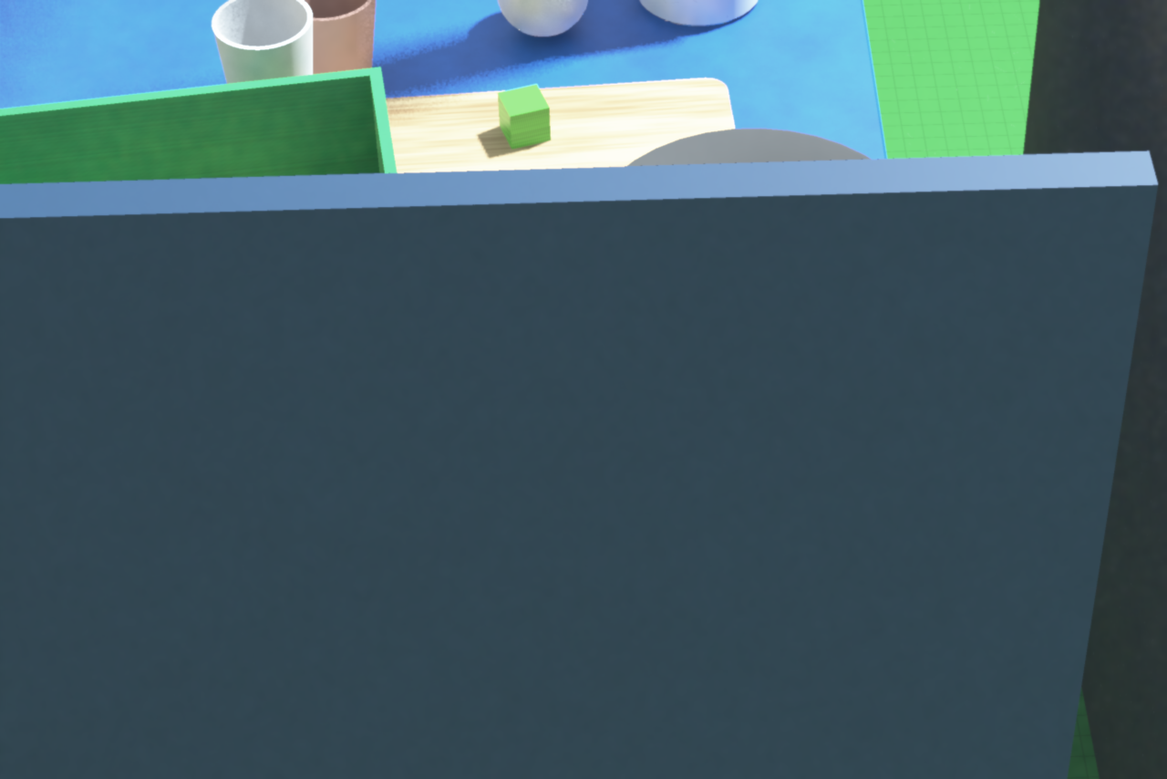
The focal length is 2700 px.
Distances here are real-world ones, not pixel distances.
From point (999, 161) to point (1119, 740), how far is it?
4.576 feet

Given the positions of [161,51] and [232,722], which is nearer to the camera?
[232,722]

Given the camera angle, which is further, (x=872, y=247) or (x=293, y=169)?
(x=293, y=169)

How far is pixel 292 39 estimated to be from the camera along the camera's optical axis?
5.739 ft

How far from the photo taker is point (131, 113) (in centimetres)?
169.9

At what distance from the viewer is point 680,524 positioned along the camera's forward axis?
111.3cm

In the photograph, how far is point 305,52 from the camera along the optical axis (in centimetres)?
176.7

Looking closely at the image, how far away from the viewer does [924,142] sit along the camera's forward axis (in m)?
3.085

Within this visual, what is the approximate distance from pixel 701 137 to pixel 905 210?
81.9 cm

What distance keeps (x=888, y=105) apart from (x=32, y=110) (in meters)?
1.616

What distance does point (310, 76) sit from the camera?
5.601ft

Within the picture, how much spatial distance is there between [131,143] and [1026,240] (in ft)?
2.764

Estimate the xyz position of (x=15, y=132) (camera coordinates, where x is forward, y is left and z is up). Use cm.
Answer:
(169.6, 35.7, 16.1)

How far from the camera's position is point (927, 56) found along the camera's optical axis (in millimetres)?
3205

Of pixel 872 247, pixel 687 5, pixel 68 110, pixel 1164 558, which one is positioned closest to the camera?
pixel 872 247

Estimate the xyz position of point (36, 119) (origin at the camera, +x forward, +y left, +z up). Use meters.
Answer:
(1.692, 0.342, 0.169)

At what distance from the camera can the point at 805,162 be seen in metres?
1.008
